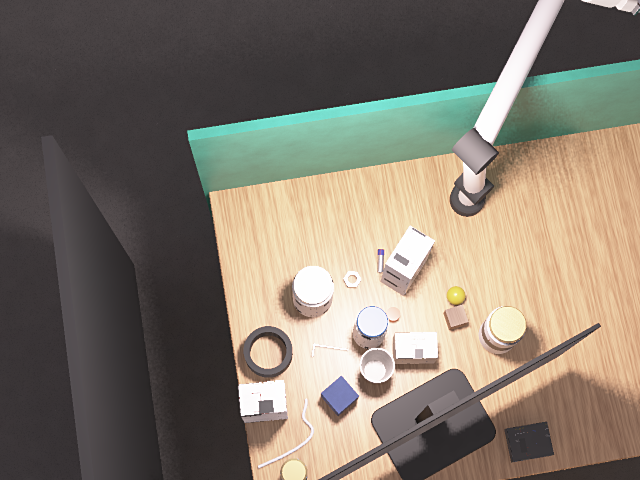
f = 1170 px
How far should the jaws open to grab the roll of tape at column 263, row 333? In metres, please. 0.10 m.
Next, the distance between the monitor at column 447, row 434 and the box at column 415, row 348. In metres, please. 0.19 m.
What's your best estimate of how long the box at column 415, row 348 is? In metres, please. 0.09 m.
Jaw opening for the box at column 415, row 348? In metres, please. 0.06 m.
Estimate the distance between the camera and the roll of tape at column 263, row 333. In metres, please. 2.41 m.
